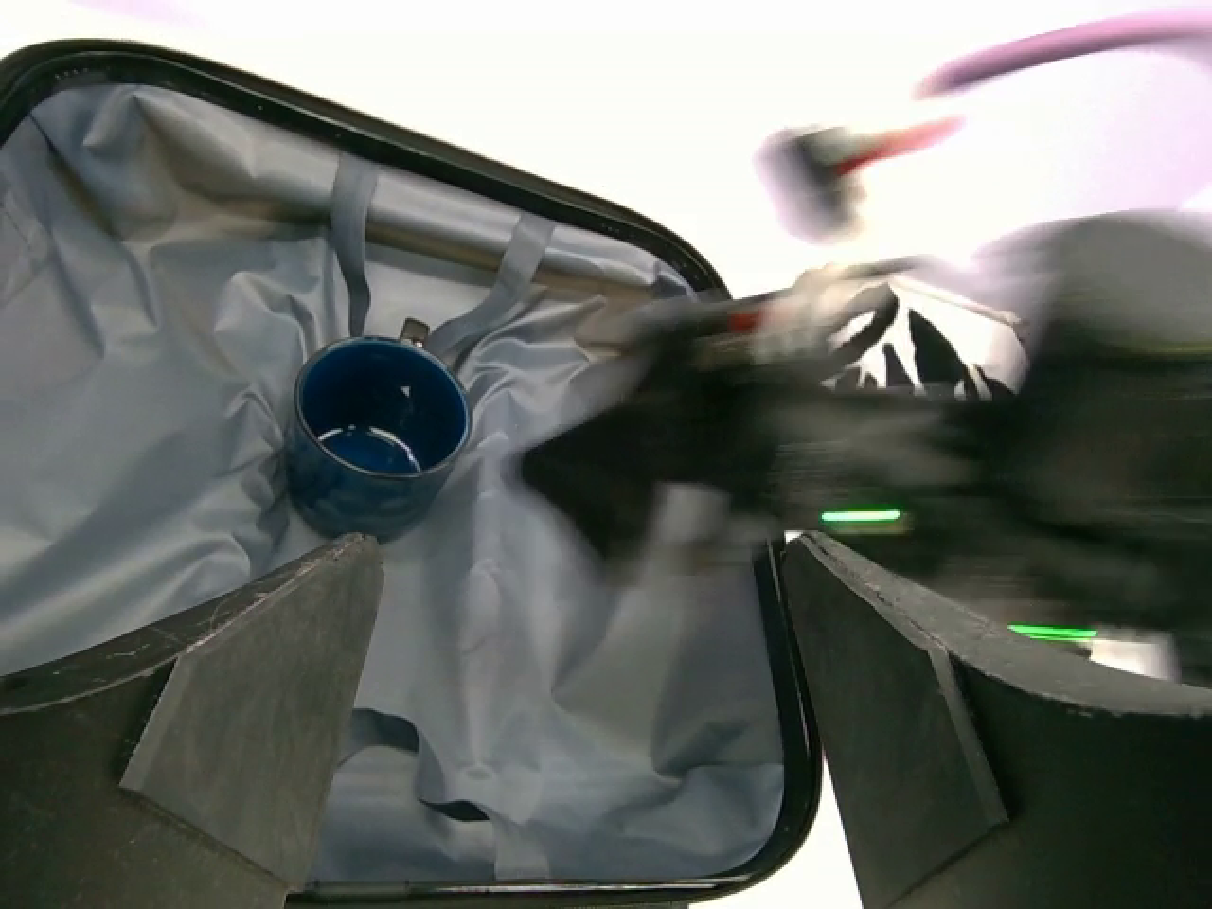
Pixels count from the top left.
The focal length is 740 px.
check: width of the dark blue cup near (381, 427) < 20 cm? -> yes
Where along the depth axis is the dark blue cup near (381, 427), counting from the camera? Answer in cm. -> approx. 44.4 cm
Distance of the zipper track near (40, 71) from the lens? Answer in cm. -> approx. 36.8 cm
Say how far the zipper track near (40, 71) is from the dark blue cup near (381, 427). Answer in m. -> approx. 0.241 m
